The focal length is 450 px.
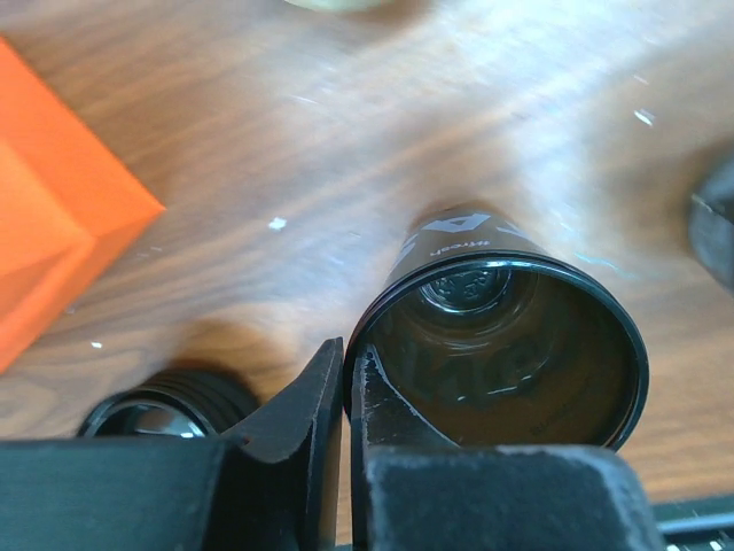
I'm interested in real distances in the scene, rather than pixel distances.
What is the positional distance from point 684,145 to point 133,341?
0.309m

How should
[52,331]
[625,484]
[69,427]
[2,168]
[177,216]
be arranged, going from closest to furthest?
[625,484], [2,168], [177,216], [52,331], [69,427]

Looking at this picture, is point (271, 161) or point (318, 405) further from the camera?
point (271, 161)

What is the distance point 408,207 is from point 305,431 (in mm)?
154

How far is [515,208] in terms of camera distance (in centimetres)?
20.9

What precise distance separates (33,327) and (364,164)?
0.696 feet

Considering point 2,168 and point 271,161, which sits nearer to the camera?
point 2,168

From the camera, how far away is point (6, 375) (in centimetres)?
30.3

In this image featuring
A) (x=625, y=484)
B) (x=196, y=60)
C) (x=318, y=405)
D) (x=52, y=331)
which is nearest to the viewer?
(x=625, y=484)

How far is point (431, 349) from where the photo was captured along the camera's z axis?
7.59 inches

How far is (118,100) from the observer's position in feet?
0.718

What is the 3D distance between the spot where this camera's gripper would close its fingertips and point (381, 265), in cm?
8.9

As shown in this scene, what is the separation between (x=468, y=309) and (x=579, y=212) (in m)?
0.068

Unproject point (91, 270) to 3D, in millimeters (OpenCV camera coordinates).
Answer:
(-148, -5, 231)

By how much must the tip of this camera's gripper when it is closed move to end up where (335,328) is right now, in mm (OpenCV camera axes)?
(-13, 3, 100)

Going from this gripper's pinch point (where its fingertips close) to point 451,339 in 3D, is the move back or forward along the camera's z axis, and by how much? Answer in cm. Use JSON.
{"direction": "forward", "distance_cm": 4.8}

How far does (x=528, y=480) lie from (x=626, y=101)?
0.662ft

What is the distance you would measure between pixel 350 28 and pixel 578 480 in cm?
20.3

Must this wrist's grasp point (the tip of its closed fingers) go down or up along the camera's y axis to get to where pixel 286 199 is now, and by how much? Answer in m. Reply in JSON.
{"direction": "up", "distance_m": 0.065}

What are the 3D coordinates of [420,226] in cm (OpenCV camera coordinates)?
(2.2, -2.5, 21.3)

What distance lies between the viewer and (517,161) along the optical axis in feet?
0.661

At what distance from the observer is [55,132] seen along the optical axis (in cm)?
20.4

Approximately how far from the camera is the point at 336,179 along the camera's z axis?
0.217 metres

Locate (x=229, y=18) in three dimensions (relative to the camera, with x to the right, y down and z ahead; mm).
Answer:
(-64, -116, 197)

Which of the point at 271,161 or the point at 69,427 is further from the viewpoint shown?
the point at 69,427

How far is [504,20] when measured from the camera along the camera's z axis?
0.597ft

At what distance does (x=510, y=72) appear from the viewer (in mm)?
189
